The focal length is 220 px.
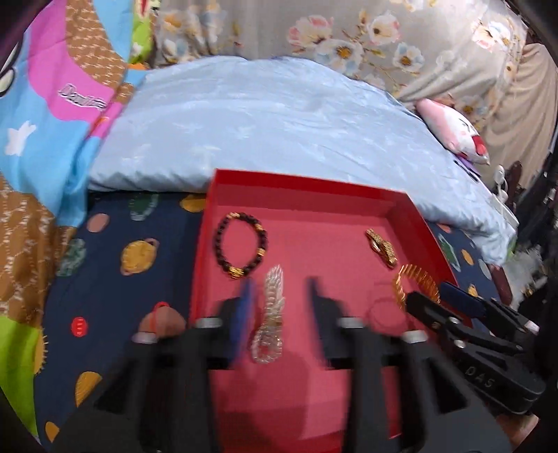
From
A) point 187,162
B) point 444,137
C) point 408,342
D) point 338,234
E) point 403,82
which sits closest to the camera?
point 408,342

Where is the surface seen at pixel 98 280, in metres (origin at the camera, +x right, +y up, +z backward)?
(-0.170, -0.051, -0.143)

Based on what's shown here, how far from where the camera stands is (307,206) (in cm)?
24.2

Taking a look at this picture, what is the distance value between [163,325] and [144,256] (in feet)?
0.230

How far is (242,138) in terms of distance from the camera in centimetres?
26.7

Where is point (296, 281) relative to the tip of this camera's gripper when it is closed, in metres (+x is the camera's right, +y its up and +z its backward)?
(0.016, -0.014, -0.058)

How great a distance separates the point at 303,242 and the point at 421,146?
562 millimetres

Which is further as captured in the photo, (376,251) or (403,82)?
(403,82)

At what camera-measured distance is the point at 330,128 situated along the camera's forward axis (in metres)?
0.361

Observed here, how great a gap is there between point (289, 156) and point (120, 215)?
0.217 meters

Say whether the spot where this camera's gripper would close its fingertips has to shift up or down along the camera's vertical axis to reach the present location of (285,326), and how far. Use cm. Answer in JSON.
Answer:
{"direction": "down", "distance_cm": 4.5}

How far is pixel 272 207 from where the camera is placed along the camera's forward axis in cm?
23.6

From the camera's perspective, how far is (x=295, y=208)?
241 millimetres

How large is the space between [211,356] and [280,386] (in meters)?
0.097

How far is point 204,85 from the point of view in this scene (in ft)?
1.364

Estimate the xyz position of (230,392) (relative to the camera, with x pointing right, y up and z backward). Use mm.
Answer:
(-34, -117, -115)

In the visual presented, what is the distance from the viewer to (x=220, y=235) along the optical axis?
0.200 m

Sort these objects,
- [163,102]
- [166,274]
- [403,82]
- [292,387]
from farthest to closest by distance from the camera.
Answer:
[403,82] > [163,102] > [166,274] > [292,387]

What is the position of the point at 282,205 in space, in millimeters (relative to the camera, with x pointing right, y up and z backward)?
(4, 23, -236)

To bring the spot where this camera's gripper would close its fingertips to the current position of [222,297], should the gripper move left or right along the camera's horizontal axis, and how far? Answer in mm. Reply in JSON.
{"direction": "left", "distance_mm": 46}

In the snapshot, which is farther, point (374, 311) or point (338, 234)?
point (338, 234)

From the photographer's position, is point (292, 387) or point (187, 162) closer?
point (292, 387)

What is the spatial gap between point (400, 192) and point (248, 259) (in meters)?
0.204

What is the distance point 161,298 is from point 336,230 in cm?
19.4

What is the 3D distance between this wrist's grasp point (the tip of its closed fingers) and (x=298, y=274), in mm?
66

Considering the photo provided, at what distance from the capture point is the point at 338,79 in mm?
723

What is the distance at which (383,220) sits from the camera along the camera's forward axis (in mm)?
270
